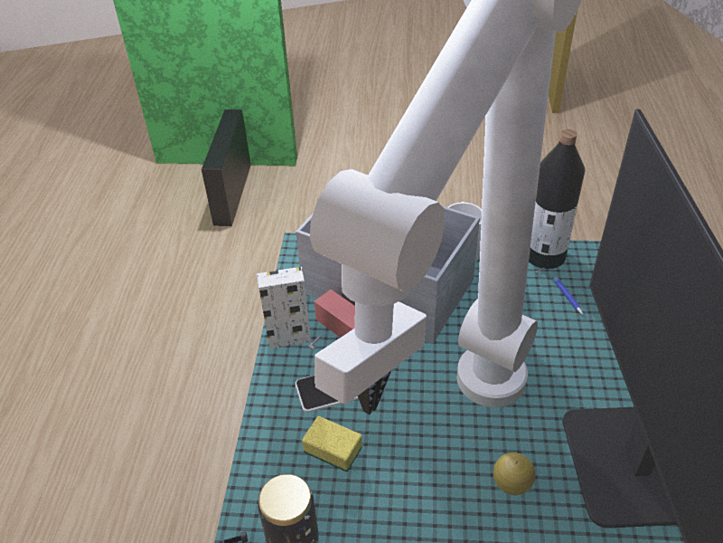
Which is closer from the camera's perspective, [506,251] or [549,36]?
[549,36]

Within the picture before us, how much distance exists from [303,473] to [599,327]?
2.130 ft

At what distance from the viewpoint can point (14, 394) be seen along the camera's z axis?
224.3 centimetres

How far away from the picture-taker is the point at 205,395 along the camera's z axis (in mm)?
2218

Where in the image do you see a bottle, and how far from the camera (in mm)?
(556,203), 1457 mm

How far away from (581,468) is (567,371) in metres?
0.211

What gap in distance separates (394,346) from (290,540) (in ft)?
1.377

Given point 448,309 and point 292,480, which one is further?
point 448,309

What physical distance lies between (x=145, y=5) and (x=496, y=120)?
2.097m

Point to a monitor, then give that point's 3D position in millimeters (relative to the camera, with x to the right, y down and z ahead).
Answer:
[656,356], at (428, 123, 1070)

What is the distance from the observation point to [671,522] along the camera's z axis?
1.148 meters

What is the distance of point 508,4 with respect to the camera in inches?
29.41

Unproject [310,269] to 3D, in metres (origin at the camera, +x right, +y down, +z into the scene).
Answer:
(-0.102, -0.005, 1.481)

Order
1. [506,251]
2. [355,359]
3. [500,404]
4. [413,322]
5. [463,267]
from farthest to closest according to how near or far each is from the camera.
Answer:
1. [463,267]
2. [500,404]
3. [506,251]
4. [413,322]
5. [355,359]

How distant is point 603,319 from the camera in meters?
1.297

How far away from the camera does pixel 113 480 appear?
2020 mm

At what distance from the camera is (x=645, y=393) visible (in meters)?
1.118

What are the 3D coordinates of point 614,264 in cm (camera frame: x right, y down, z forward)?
(42.1, -1.1, 122.9)

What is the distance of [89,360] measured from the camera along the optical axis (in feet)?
7.645

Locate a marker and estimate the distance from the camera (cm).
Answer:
[568, 295], 150.5 cm

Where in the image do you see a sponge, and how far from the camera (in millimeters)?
(332, 443), 1233 millimeters
